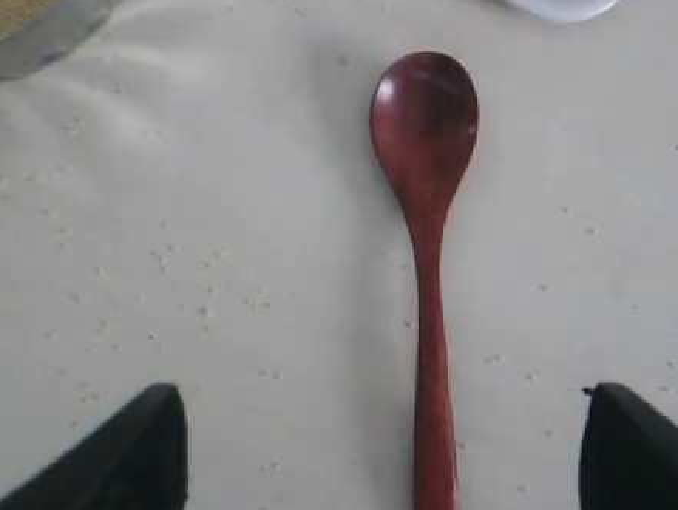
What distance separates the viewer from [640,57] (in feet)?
1.002

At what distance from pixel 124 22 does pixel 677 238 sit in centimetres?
23.5

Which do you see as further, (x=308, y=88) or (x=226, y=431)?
(x=308, y=88)

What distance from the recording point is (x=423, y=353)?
27.7 centimetres

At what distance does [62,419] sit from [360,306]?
11.2 centimetres

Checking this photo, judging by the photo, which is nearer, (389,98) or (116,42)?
(389,98)

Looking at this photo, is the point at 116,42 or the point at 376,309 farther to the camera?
the point at 116,42

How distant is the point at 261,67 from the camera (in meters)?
0.307

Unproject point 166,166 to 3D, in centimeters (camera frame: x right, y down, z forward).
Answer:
(-6.6, -3.4, 29.8)

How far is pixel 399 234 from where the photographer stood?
11.48 inches

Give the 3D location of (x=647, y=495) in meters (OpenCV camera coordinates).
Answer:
(0.039, 0.030, 0.094)

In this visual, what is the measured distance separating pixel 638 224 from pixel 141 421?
0.239m

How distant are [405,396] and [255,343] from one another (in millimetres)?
58

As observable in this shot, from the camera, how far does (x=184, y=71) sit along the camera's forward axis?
12.08 inches

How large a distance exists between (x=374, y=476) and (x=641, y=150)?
6.44 inches

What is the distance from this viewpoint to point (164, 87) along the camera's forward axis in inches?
12.03

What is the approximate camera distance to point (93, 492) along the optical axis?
0.286ft

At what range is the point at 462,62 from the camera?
1.004 ft

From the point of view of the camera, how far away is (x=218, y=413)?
278 mm

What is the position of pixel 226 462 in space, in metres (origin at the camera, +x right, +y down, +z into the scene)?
(-0.039, 0.073, 0.274)
